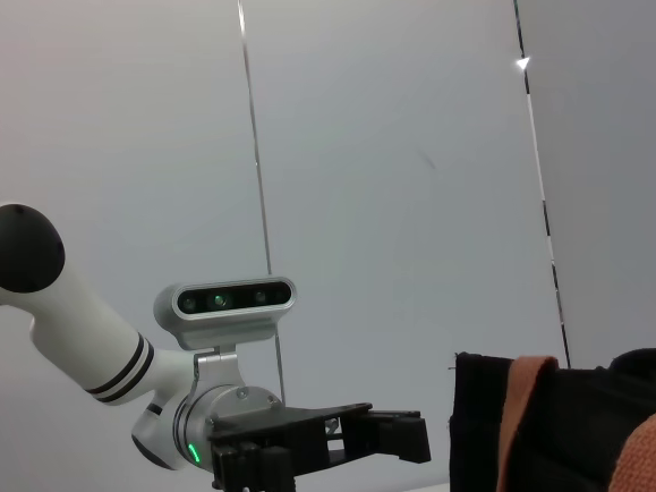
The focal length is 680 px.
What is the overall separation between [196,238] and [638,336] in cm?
51.9

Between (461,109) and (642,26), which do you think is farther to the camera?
(461,109)

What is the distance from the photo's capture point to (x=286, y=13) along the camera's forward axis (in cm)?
84.6

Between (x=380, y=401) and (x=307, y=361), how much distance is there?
0.347 ft

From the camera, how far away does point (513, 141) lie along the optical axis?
0.907 meters

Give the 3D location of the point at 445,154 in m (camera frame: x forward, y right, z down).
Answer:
(0.885, 0.152, -0.118)

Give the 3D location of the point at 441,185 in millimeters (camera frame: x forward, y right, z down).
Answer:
(881, 146, -78)

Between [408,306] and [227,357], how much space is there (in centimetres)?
38.1

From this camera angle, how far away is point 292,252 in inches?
32.72

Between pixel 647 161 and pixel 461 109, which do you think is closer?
pixel 647 161

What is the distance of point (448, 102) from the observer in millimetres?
891

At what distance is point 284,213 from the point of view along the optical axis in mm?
831

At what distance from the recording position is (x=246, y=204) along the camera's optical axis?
0.821 m

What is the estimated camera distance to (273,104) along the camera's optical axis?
32.84 inches

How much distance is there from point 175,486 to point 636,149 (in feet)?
2.084

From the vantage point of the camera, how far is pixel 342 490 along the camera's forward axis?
860 millimetres

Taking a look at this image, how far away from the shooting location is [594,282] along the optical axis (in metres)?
0.844

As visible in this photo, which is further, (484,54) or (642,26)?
(484,54)

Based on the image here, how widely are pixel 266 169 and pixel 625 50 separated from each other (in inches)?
16.63

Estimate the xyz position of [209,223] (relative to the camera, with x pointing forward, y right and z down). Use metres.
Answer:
(0.810, -0.141, -0.026)

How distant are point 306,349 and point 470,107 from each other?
379 millimetres
